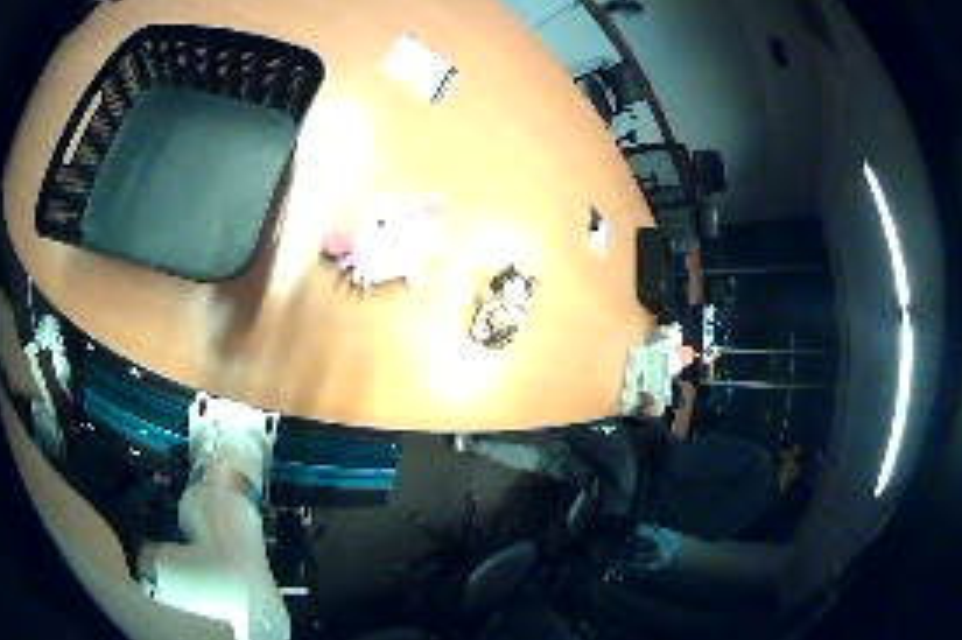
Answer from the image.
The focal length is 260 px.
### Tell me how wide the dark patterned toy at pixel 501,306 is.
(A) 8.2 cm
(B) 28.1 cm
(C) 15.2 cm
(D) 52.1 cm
A

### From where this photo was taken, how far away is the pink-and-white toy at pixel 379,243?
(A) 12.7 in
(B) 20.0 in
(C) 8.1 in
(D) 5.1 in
A

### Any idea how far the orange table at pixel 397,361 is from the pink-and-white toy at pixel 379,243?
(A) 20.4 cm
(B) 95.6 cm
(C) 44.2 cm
A

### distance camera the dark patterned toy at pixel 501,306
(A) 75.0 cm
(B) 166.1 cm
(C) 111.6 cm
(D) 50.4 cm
D

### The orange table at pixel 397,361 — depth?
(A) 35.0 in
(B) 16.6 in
B

